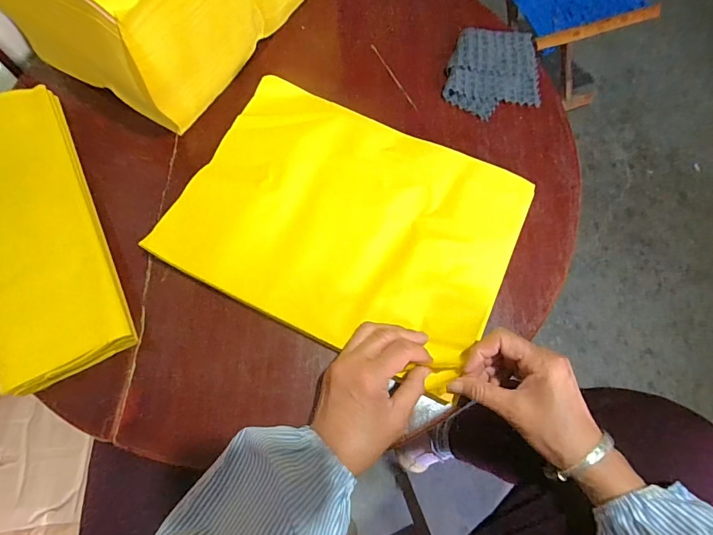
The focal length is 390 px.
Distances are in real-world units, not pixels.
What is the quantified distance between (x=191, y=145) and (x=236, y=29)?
0.497 ft

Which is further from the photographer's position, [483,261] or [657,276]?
[657,276]

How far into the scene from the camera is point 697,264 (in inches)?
39.49

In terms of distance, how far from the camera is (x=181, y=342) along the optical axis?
407mm

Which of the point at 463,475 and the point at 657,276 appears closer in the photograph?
the point at 463,475

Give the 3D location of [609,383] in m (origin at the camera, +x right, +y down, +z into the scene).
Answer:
(0.591, 0.272, 0.907)

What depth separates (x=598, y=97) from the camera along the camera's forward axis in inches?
48.42

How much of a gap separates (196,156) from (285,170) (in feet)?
0.46

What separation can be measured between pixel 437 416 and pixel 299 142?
341mm

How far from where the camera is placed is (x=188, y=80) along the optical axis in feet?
1.49

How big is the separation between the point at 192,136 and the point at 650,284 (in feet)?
3.60

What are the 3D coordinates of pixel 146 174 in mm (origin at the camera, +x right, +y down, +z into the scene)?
(-258, -114, 477)

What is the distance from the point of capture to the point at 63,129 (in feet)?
1.58

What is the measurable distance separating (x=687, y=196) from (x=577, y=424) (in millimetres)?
1094

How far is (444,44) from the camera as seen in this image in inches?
21.66

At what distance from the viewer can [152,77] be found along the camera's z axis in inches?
16.08

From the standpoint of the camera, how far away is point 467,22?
0.56m

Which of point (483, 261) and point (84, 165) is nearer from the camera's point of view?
point (483, 261)

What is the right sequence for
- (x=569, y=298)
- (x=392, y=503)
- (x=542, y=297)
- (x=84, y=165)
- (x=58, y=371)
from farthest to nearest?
1. (x=569, y=298)
2. (x=392, y=503)
3. (x=84, y=165)
4. (x=542, y=297)
5. (x=58, y=371)

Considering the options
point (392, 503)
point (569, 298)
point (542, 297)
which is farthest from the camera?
point (569, 298)

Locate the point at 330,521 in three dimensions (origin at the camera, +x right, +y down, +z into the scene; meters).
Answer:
(-0.020, 0.191, 0.293)

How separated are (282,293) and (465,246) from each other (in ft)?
0.67

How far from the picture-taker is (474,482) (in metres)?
0.80
